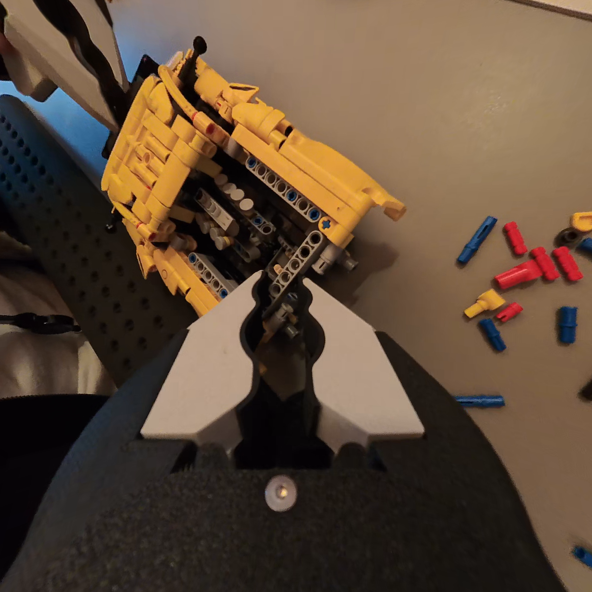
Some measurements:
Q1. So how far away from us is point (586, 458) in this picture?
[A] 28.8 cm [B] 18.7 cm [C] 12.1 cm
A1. [C]

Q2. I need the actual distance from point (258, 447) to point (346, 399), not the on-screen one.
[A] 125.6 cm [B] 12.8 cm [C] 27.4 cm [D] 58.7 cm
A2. [B]

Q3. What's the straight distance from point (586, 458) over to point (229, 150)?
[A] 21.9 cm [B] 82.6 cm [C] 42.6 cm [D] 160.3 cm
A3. [A]

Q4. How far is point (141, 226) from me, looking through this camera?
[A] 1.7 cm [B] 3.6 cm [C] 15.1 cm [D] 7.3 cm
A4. [C]

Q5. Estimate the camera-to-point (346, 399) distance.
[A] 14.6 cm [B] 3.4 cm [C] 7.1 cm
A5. [C]

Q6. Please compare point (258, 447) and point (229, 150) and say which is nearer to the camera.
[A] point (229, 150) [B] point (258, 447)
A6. [A]

